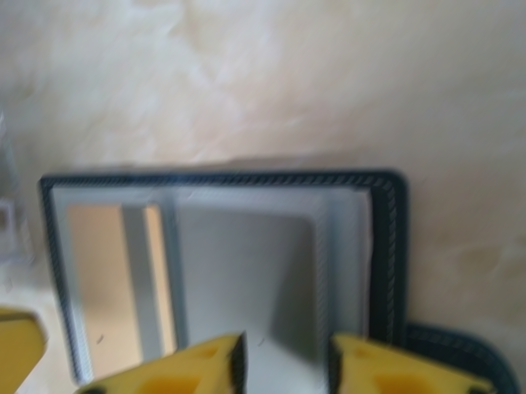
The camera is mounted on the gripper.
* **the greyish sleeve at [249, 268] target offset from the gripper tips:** 0.5 inches to the left / 0.4 inches up / 0.9 inches forward
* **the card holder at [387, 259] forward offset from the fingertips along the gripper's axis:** 0.4 inches
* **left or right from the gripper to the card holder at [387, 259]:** right
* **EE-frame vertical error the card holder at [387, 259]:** 0.9 inches up
